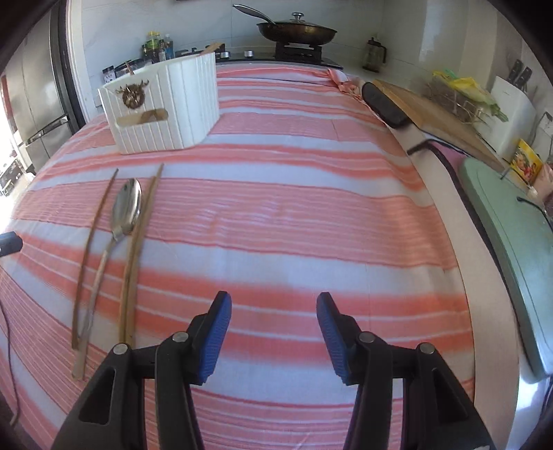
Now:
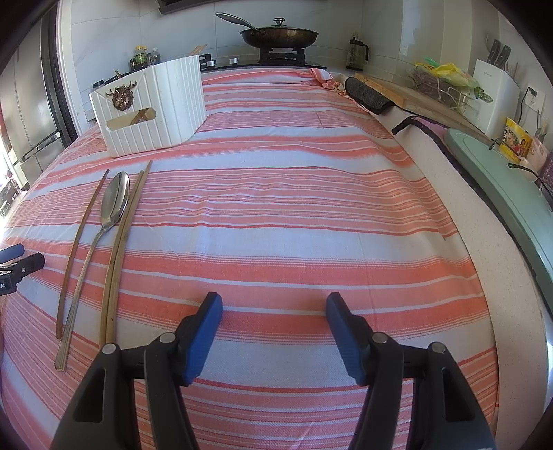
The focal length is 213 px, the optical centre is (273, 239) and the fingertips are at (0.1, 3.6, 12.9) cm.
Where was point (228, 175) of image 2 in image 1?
[242, 189]
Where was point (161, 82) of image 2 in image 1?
[175, 84]
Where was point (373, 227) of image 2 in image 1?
[380, 259]
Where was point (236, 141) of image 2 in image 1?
[251, 149]
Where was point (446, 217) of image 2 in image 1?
[448, 249]
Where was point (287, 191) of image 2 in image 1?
[300, 214]
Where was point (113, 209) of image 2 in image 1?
[124, 217]
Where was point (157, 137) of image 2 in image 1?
[168, 138]
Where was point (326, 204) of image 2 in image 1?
[337, 231]
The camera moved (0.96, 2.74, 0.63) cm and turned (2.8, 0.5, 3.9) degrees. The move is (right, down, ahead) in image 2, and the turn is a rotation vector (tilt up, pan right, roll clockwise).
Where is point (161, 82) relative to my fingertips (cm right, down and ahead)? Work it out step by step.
Same point in image 1: (175, 84)
Lens distortion: too large to triangulate
Estimated depth ≈ 17.9 cm
Right of the camera ≈ -13.5 cm
Down from the camera ≈ -19.1 cm
Offset = (right, down, depth) − fingertips = (-13.5, -19.1, 17.9) − (0.1, 3.6, 12.9) = (-13.6, -22.7, 5.0) cm
If I closed now, would that point be between the fingertips? no
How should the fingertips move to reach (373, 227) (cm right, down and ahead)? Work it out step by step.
Same point in image 1: (380, 259)
Lens distortion: small
With the camera's turn undone = (380, 259) rotated by (-2.8, -0.5, -3.9) degrees = (380, 262)
Parallax in y = 262 − 227 = 35 px
Pixels from centre = 262 − 239 = 23 px
Depth = (focal length × move down − pixels from centre × move ahead) / parallax = (213 × 2.74 − 23 × 0.63) / 35 = (583.62 − 14.49) / 35 = 569.13 / 35 = 16.3 cm
Right of the camera ≈ 8.4 cm
Down from the camera ≈ -1.0 cm
Offset = (right, down, depth) − fingertips = (8.4, -1.0, 16.3) − (0.1, 3.6, 12.9) = (8.3, -4.6, 3.4) cm
If I closed now, would that point be between the fingertips? no
